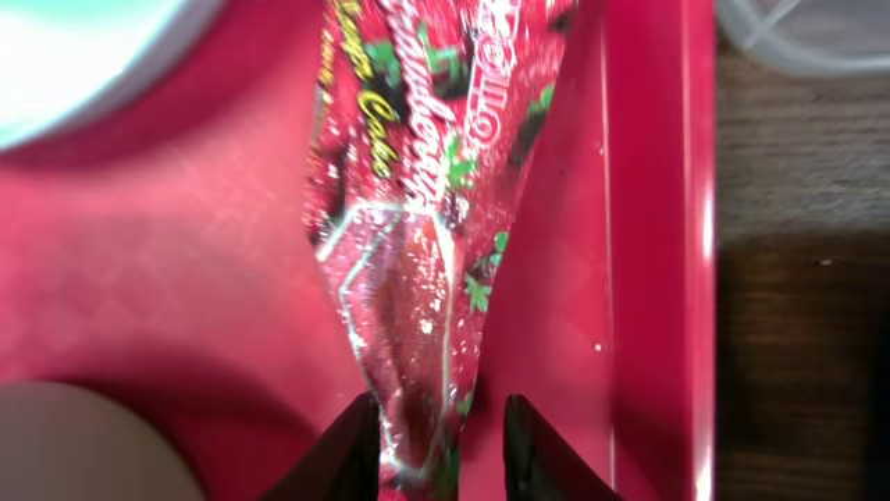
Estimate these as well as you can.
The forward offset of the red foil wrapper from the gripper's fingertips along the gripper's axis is 1.9 cm.
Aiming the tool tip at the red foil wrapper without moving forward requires 0.1 cm to the left and 6.5 cm up.
